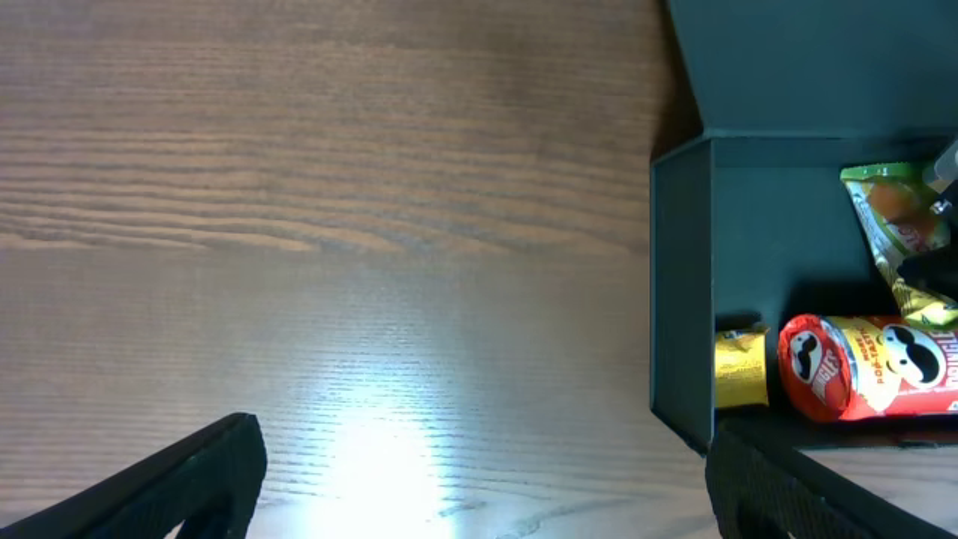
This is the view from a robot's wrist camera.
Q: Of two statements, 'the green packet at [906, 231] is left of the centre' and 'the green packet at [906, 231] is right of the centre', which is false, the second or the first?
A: The first
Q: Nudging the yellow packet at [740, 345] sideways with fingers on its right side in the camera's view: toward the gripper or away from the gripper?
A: Toward the gripper
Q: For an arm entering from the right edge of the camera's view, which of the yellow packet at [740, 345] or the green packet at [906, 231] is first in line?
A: The green packet
